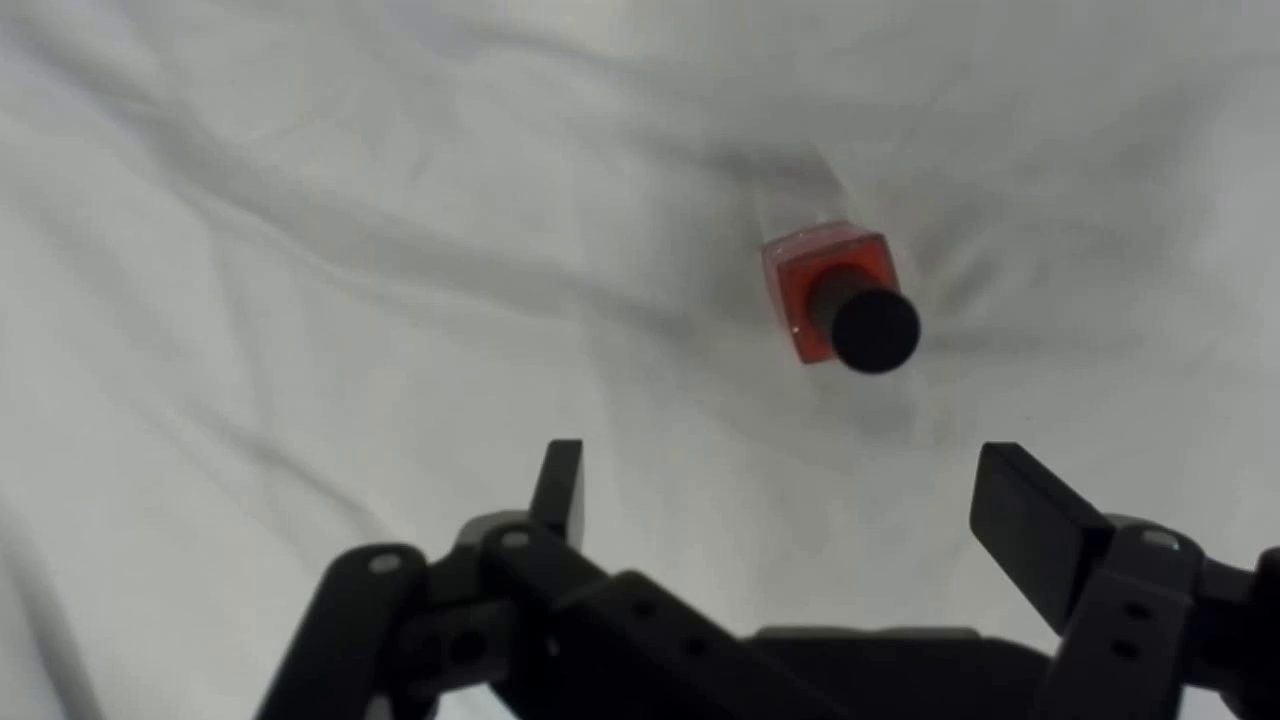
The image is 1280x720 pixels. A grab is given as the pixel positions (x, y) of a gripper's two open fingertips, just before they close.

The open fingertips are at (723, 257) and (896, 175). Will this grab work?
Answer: No

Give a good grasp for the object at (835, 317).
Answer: [[775, 369], [914, 241]]

